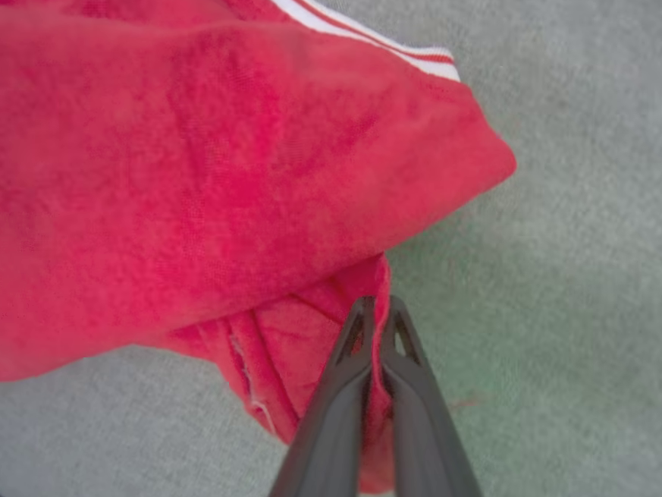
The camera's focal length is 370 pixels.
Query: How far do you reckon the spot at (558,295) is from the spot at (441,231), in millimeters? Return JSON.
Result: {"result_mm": 47}
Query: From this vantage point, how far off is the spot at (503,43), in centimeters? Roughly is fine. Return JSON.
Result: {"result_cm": 13}
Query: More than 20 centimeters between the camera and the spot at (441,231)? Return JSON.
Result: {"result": false}
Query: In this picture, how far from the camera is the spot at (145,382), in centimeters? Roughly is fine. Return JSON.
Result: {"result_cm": 14}
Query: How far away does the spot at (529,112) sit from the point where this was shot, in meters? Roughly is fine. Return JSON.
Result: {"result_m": 0.12}
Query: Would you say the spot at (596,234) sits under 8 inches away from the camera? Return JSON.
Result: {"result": true}
